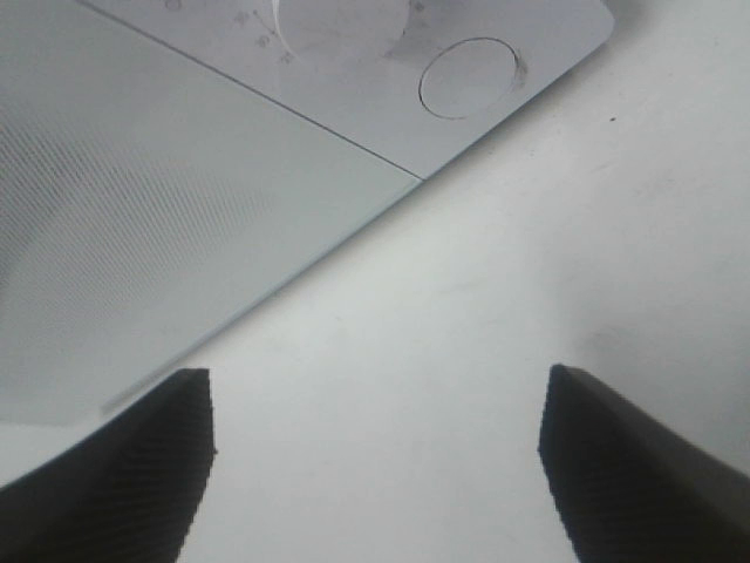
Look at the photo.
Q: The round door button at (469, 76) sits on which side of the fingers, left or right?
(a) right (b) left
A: a
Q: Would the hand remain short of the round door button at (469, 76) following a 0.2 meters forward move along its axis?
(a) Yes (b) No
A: b
